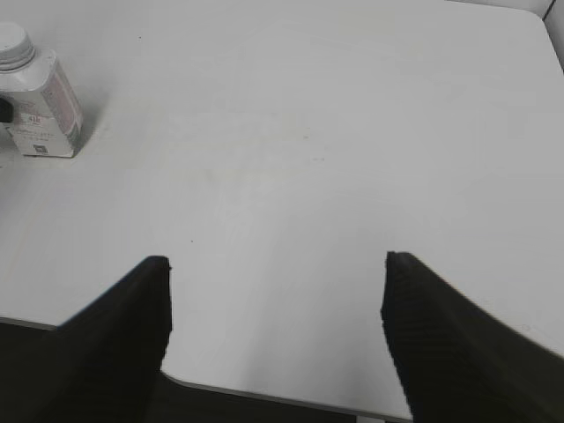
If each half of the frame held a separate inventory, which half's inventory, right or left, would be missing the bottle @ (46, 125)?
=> right
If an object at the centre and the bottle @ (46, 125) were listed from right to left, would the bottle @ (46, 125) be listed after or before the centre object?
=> after
